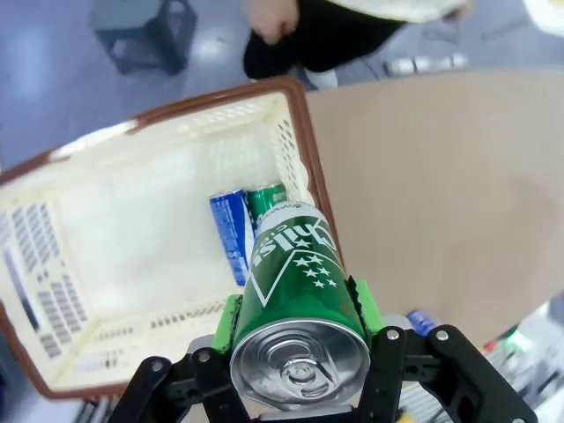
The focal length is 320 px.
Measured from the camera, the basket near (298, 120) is 26.1 centimeters away.
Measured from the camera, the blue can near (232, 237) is 41.8 centimeters away.
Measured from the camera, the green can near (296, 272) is 12.4 centimeters away.
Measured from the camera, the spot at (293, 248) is 14.4 centimeters away.
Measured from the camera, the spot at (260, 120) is 42.4 centimeters away.
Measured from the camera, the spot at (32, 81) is 110.7 centimeters away.
